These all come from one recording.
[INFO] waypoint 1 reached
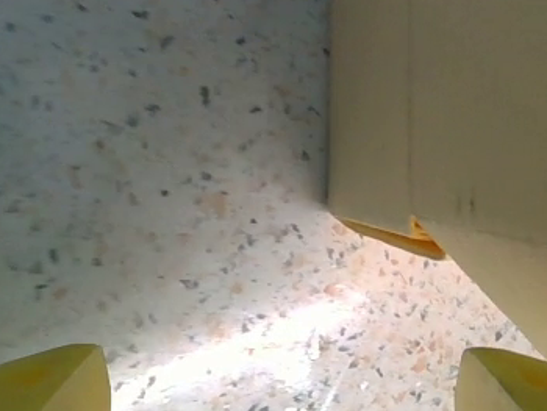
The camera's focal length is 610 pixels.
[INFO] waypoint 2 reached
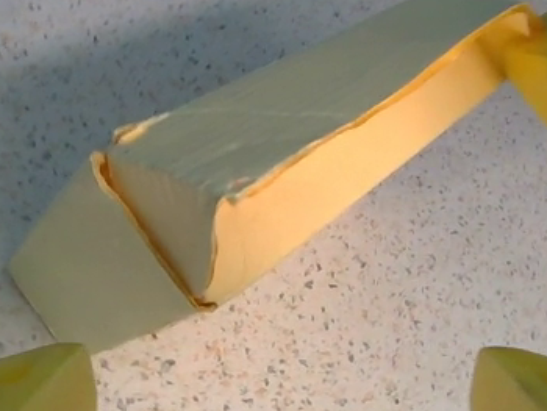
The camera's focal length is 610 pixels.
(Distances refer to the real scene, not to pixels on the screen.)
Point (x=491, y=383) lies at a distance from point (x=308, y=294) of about 17.5 centimeters.
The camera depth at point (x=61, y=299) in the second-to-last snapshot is 12.4 centimeters.
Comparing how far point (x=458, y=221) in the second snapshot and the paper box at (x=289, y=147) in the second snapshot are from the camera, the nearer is the paper box at (x=289, y=147) in the second snapshot.
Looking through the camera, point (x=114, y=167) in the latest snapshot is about 12.8 centimeters away.
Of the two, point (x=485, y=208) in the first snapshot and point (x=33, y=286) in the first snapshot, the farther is point (x=33, y=286) in the first snapshot.
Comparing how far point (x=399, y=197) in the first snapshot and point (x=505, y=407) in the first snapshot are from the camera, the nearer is point (x=505, y=407) in the first snapshot.
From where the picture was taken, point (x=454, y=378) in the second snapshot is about 28.3 centimeters away.
